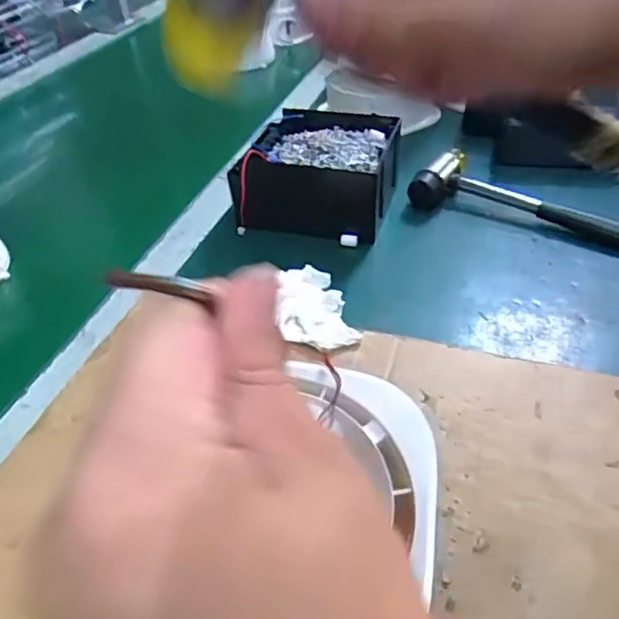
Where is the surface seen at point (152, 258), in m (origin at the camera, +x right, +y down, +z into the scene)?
(-0.142, -0.047, 0.524)

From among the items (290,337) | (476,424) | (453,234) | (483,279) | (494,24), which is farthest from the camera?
(453,234)

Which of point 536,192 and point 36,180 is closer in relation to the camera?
point 536,192

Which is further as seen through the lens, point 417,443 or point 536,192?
point 536,192

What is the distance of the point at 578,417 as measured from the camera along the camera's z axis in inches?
14.00

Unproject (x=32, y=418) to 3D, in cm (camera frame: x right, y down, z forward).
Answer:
(-18.3, 7.2, 38.6)

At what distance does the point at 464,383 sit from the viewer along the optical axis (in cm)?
38.5

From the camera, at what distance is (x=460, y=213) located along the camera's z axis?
556 mm

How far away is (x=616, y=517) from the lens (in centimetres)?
30.2

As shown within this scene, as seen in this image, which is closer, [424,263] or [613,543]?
[613,543]

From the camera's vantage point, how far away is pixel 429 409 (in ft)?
1.215

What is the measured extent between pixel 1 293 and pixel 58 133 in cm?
73.5

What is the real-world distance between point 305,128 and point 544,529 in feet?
1.386

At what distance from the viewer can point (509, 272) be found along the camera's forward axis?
0.485 m

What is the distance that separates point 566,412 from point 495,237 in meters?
0.211

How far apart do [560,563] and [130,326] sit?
32.2 cm

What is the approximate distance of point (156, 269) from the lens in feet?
1.668

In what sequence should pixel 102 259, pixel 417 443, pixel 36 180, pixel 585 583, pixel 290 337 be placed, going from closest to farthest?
pixel 417 443 < pixel 585 583 < pixel 290 337 < pixel 36 180 < pixel 102 259

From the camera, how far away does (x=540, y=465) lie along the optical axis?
1.091ft

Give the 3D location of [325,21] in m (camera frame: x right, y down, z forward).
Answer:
(0.006, -0.105, 0.207)

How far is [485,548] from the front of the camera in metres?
0.295

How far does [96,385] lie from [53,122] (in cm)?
90.6
